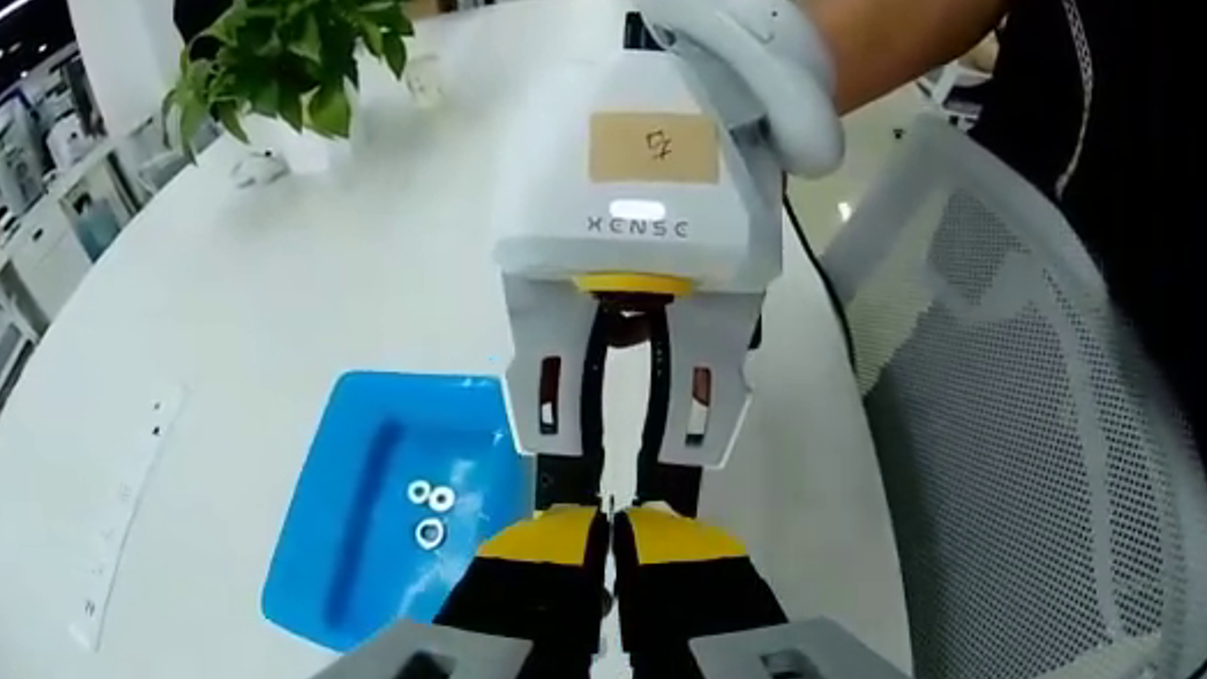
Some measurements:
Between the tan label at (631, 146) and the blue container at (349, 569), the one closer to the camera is the tan label.
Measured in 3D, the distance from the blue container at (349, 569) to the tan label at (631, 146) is 284 mm.
